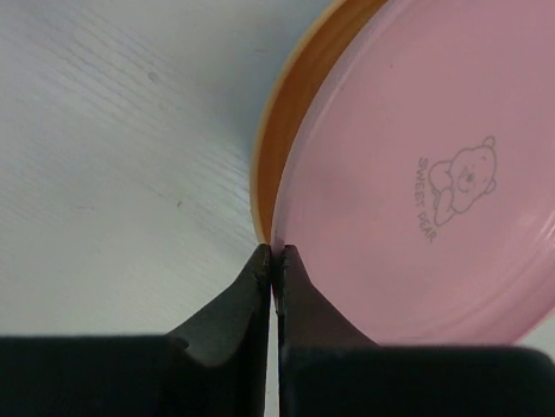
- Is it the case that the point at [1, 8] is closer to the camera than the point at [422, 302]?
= yes
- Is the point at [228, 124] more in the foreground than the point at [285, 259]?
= no
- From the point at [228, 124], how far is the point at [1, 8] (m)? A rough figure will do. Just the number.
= 0.10
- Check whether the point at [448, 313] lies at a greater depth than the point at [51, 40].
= yes
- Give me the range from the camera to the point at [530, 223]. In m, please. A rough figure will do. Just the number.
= 0.22
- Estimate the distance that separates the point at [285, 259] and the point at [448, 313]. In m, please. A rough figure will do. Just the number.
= 0.13
